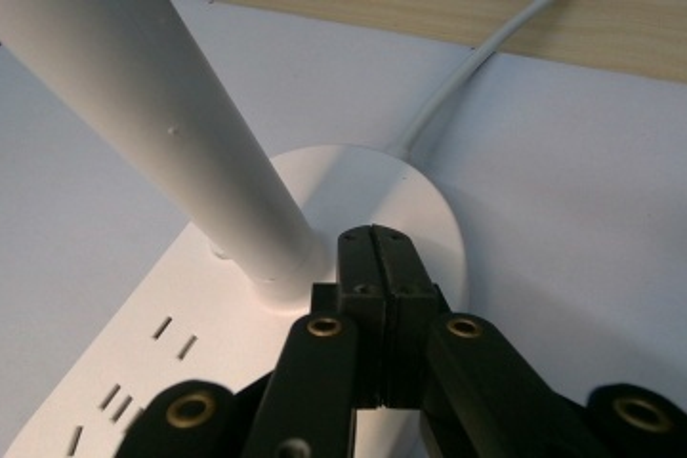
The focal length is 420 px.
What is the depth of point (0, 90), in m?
0.33
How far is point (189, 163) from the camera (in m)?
0.07
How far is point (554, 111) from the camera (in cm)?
16.5
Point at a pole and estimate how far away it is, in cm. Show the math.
Pixel: (163, 123)
Endpoints: (127, 156), (210, 69)
Size in the image = √((210 − 127)² + (156 − 69)²) = 120 px
Actual size ≈ 2.0 cm
Depth = focal length × actual size / size in the image = 420 × 2.0 / 120 = 7.0 cm
